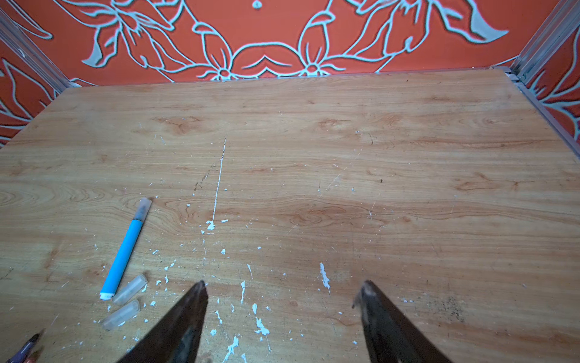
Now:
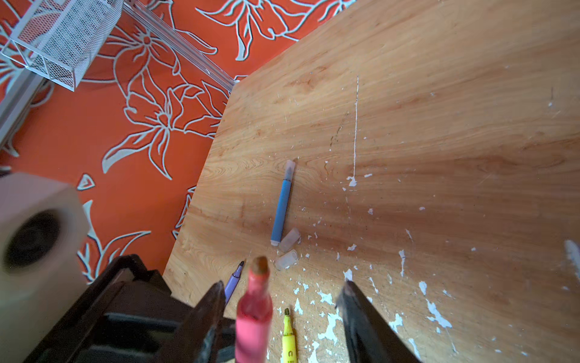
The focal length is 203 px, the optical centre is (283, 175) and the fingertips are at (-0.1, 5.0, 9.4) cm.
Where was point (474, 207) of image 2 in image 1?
[286, 246]
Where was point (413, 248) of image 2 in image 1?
[251, 279]
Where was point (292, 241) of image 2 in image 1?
[135, 290]
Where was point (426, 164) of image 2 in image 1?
[264, 216]
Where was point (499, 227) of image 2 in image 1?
[296, 258]
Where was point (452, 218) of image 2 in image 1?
[275, 253]
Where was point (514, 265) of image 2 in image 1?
[301, 281]
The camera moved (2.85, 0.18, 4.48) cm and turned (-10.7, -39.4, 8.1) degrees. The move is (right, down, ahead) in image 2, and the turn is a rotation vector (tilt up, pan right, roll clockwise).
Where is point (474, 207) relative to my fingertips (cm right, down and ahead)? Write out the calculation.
In image 1: (286, 246)
Lens distortion: small
Without the rotation = (286, 246) rotated by (10.7, 39.4, -8.1) degrees = (461, 206)
Shift in x = 461 − 474 = -13 px
Pixels from centre = 461 − 283 = 178 px
Depth = (focal length × move right − pixels from centre × move ahead) ÷ shift = (203 × 2.85 − 178 × 4.48) ÷ (-13) = (578.55 − 797.44) ÷ (-13) = -218.89 ÷ (-13) = 16.8 cm
Right of the camera ≈ 15.9 cm
Down from the camera ≈ 2.5 cm
Offset = (right, down, depth) − fingertips = (15.9, 2.5, 16.8) − (-0.1, 5.0, 9.4) = (16.0, -2.5, 7.4) cm
Between the fingers? no
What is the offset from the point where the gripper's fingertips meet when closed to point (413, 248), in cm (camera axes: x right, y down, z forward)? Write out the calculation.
In image 1: (251, 279)
Lens distortion: small
Without the rotation = (251, 279) rotated by (10.7, 39.4, -8.1) degrees = (414, 239)
Shift in y = 239 − 248 = -9 px, too small to triangulate
Depth by eye ≈ 19.3 cm
Right of the camera ≈ 12.4 cm
Down from the camera ≈ 6.5 cm
Offset = (right, down, depth) − fingertips = (12.4, 6.5, 19.3) − (-0.1, 5.0, 9.4) = (12.5, 1.5, 9.9) cm
Between the fingers? no
